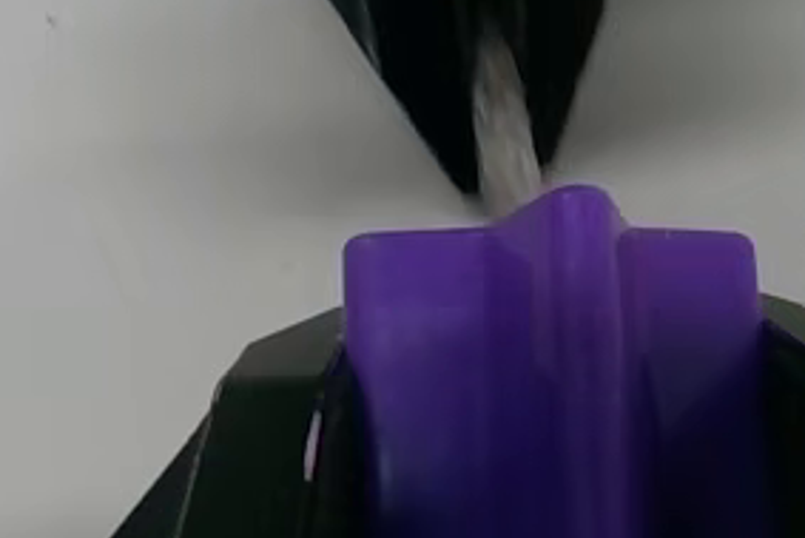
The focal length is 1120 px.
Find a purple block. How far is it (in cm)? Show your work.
Position in the image: (561, 417)
Opposite edges: (364, 411), (759, 394)
Apparent span = √((759 − 364)² + (411 − 394)²) = 395 px
Physical span ≈ 2.9 cm
Depth = focal length × physical span / apparent span = 1120 × 2.9 / 395 = 8.2 cm
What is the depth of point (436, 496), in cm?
7.8
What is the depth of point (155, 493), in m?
0.070
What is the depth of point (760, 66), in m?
0.112
